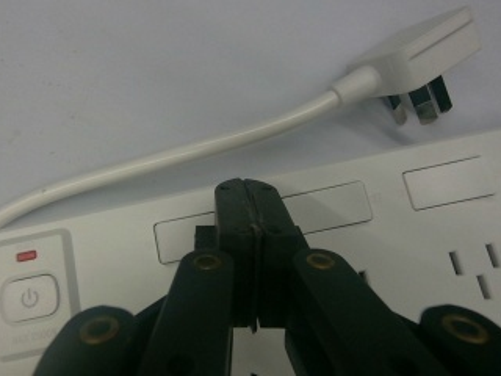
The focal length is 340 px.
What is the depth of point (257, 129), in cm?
12.5
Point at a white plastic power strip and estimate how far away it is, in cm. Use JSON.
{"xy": [428, 210], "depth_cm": 11.3}
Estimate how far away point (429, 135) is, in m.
0.144
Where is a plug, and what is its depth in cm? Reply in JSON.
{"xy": [409, 60], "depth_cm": 11.2}
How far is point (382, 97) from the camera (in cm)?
14.7
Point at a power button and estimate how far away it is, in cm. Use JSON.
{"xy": [28, 295], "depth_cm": 11.2}
